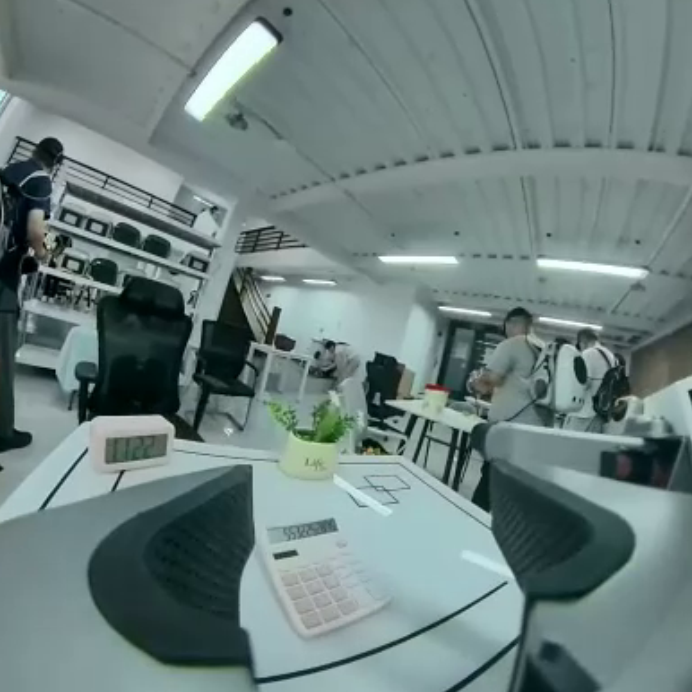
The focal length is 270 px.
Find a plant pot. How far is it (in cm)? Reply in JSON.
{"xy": [303, 461], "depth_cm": 49.8}
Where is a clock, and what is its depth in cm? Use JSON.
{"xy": [133, 441], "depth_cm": 32.6}
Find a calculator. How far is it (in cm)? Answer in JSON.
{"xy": [323, 588], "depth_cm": 24.7}
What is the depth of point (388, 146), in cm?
215.6
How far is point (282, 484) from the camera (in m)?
0.454
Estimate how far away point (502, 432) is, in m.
0.125
